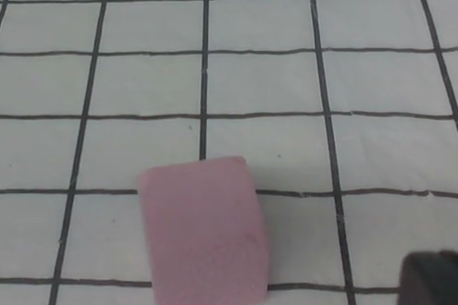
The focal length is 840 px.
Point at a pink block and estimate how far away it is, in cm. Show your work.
Pixel: (201, 209)
Edge pixels: (147, 244), (264, 227)
Size in the image = sqrt((264 - 147)^2 + (244 - 227)^2) = 118 px
Actual size: about 3.5 cm
Distance = focal length * actual size / size in the image = 840 * 3.5 / 118 = 24.9 cm
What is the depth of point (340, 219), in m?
0.29
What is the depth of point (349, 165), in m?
0.31
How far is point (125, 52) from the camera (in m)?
0.37
